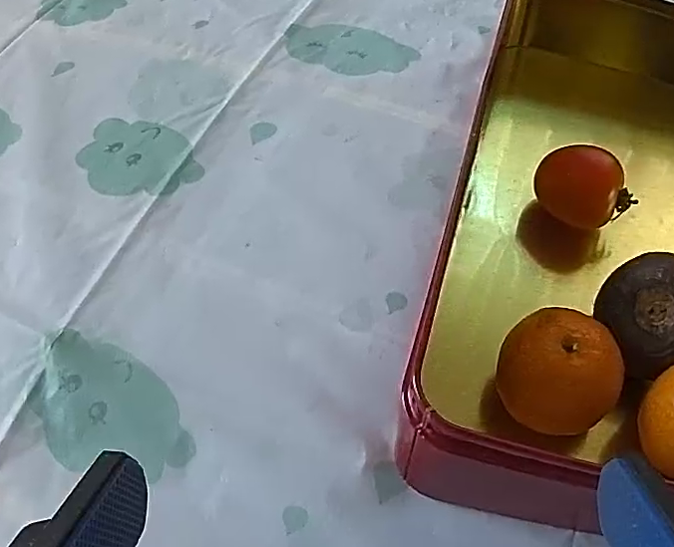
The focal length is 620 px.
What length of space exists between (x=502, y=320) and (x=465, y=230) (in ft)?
0.13

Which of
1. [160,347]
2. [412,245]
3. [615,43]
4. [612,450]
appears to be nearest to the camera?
[612,450]

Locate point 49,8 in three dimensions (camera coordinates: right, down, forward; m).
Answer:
(-0.186, -0.169, 0.337)

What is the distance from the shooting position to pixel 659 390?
0.15 meters

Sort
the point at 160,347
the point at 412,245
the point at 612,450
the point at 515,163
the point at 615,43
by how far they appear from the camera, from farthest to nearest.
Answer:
the point at 615,43 > the point at 515,163 > the point at 412,245 > the point at 160,347 > the point at 612,450

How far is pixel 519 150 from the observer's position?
0.24 metres

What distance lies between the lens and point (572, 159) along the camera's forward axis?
20.5 centimetres

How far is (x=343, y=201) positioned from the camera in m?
0.23

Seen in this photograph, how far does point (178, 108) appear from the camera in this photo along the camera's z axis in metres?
0.27

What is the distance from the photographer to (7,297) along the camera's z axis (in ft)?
0.68

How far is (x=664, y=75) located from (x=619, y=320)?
0.17 m

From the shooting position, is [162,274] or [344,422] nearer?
[344,422]

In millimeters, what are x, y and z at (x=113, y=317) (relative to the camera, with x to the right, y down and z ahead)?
(-77, 15, 202)

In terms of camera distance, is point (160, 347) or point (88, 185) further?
point (88, 185)

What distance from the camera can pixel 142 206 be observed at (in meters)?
0.23

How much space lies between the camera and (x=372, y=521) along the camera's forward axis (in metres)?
0.16

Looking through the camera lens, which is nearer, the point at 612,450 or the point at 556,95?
the point at 612,450

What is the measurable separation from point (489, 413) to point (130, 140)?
7.33 inches

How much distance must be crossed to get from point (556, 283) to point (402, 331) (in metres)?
0.06

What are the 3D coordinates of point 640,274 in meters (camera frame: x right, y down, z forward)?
(0.094, 0.000, 0.174)

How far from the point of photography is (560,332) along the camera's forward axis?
0.527 ft

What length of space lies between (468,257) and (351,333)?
50 mm

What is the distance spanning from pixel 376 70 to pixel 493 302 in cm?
13.6
